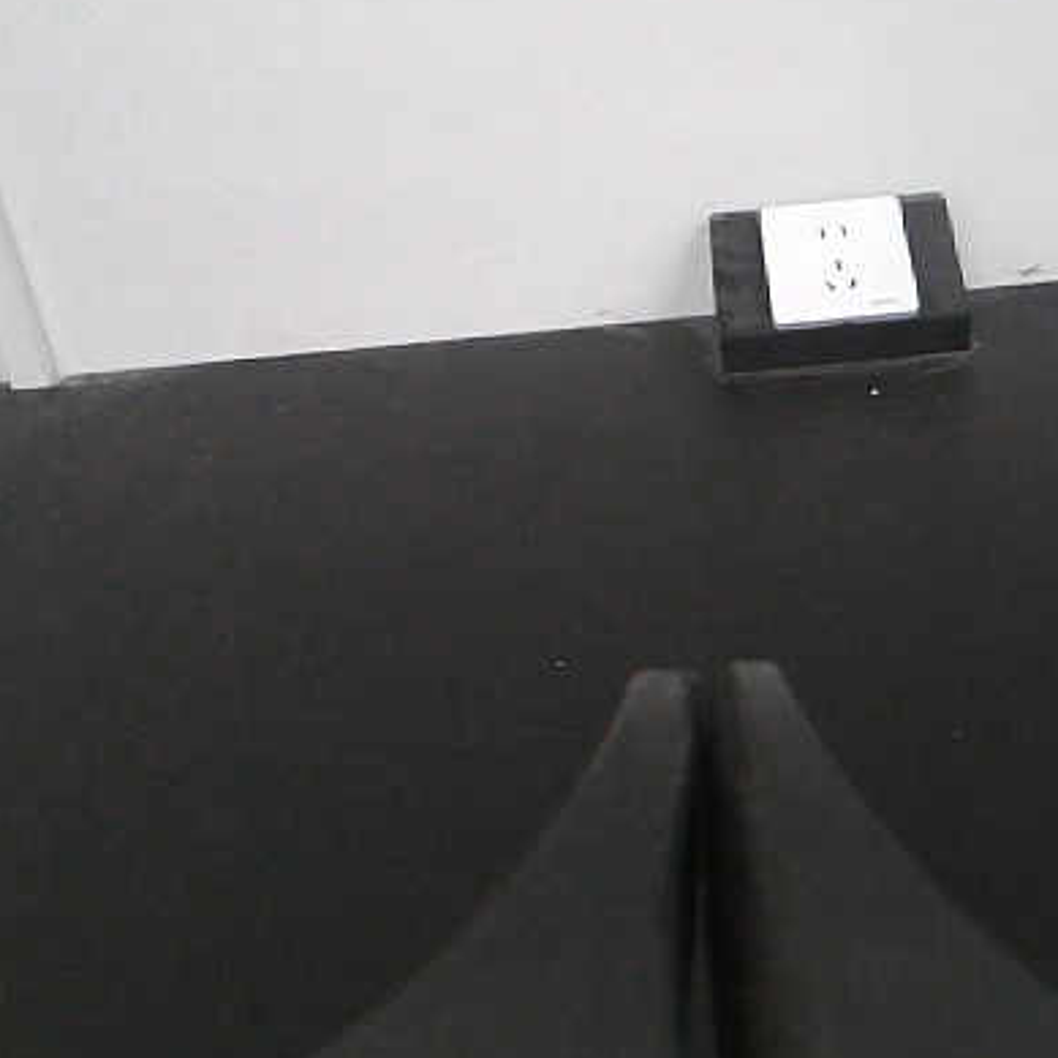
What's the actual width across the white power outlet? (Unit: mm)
84 mm.
